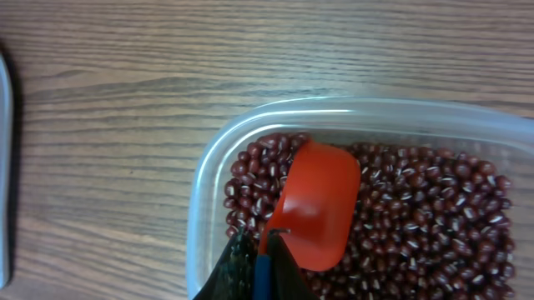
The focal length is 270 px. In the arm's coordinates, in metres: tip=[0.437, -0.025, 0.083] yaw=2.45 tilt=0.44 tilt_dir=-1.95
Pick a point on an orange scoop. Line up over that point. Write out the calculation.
Orange scoop: pixel (314, 209)
Where the gripper would land: (284, 200)
Error right in the picture ≈ 0.017 m
Error up in the picture ≈ 0.008 m (measured parallel to the ground, though from here the point appears below the landing spot)
Picture right, in the arm's axes = (cos(yaw), sin(yaw)) = (cos(2.45), sin(2.45)) = (-0.770, 0.638)
Picture up, in the arm's axes = (-sin(yaw), cos(yaw)) = (-0.638, -0.770)
Move = error right × picture right + error up × picture up = 0.017 × (-0.770, 0.638) + 0.008 × (-0.638, -0.770) = (-0.018, 0.005) m
New position = tip + move = (0.437, -0.025) + (-0.018, 0.005) = (0.419, -0.020) m
Length of the move = √((-0.018)² + 0.005²) = 0.019 m
Lined up before moving (within 0.02 m)? 0.019 < 0.02, so yes
